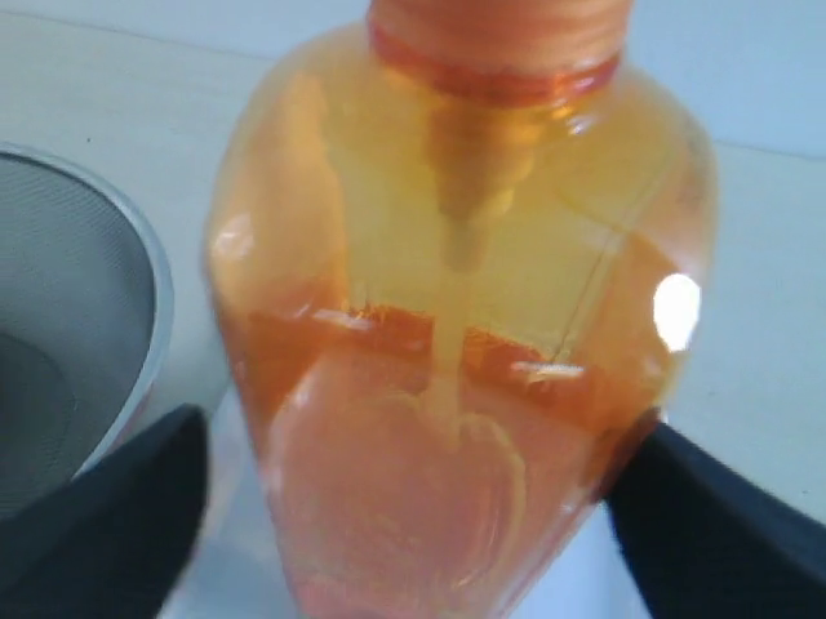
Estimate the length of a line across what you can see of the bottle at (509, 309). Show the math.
Actual size ≈ 26.3 cm
Edge pixels: (216, 309), (698, 309)
Size in the image = 698 - 216 = 482 px
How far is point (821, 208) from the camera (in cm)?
43.6
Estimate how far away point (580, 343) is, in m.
0.334
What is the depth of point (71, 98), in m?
0.441
